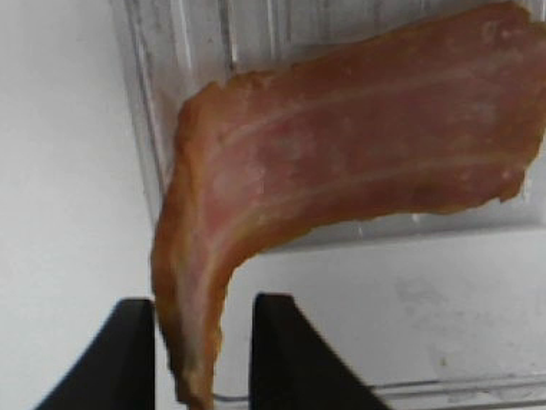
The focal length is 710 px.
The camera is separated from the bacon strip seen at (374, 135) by 16 centimeters.
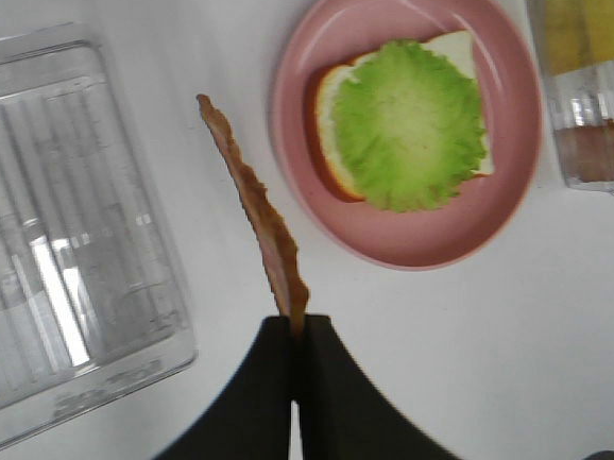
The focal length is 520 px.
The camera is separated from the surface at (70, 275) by 32 centimeters.
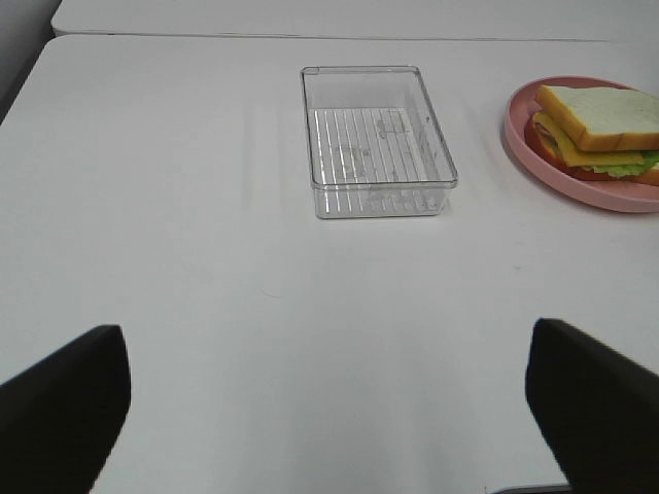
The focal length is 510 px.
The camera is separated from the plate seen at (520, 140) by 53 centimeters.
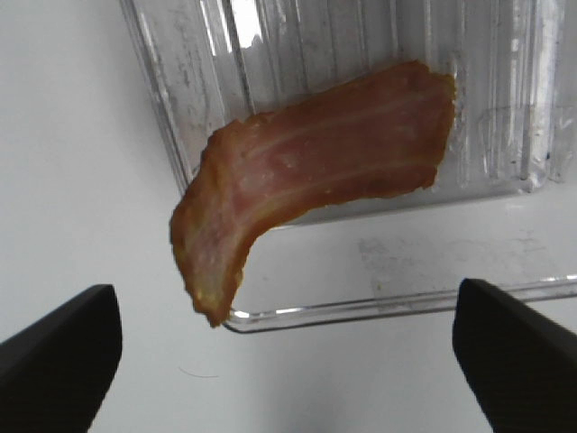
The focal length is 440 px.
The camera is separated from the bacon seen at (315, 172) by 17 centimeters.
